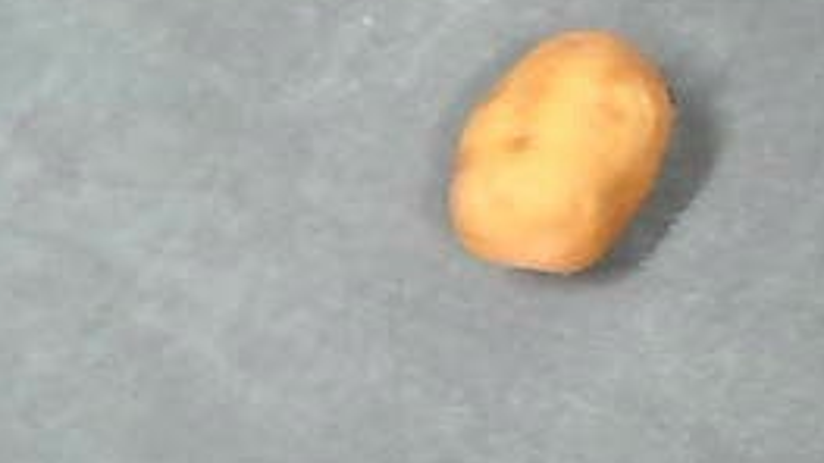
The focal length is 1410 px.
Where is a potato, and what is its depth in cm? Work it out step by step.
Location: (562, 148)
Edges: (486, 258), (634, 48)
Size in pixels = √((634 − 486)² + (258 − 48)²) = 257 px
Actual size ≈ 8.4 cm
Depth = focal length × actual size / size in pixels = 1410 × 8.4 / 257 = 46.1 cm
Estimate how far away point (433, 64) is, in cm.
54.4
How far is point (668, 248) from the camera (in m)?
0.48
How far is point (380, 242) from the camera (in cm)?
51.2
